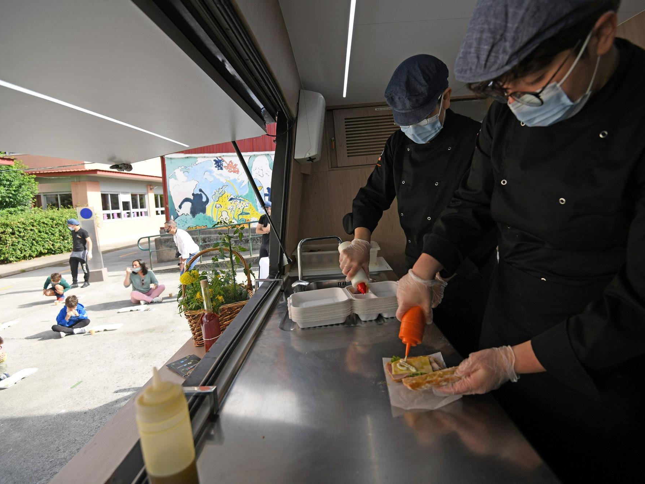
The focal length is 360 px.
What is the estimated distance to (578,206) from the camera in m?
0.91

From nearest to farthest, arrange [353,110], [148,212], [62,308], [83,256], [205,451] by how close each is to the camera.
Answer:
[205,451]
[353,110]
[62,308]
[83,256]
[148,212]

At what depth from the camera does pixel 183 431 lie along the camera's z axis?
0.53 metres

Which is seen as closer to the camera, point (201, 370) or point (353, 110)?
point (201, 370)

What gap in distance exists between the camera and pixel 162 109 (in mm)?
1545

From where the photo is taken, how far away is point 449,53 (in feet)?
8.79

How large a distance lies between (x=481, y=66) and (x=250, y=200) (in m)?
12.4

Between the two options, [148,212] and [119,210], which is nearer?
[119,210]

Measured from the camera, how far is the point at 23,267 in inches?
438

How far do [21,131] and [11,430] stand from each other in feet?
13.1

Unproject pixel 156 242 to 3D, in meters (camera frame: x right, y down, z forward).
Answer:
(-5.29, 0.01, 11.65)

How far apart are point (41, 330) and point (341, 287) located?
6.33 meters

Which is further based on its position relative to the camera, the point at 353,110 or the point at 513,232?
the point at 353,110

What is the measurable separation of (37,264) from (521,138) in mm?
14145

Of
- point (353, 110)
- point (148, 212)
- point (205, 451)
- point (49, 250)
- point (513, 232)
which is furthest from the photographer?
point (148, 212)

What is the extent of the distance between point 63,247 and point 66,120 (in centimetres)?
1518

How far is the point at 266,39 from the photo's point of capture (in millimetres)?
1530

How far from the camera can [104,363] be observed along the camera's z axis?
510cm

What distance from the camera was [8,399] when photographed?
14.2ft

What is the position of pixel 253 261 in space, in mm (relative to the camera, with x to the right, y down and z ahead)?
(-1769, 503, 9380)

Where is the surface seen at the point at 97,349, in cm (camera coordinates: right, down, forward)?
(-331, 159, 542)

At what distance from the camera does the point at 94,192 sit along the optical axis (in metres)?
14.6

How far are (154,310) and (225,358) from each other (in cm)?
637
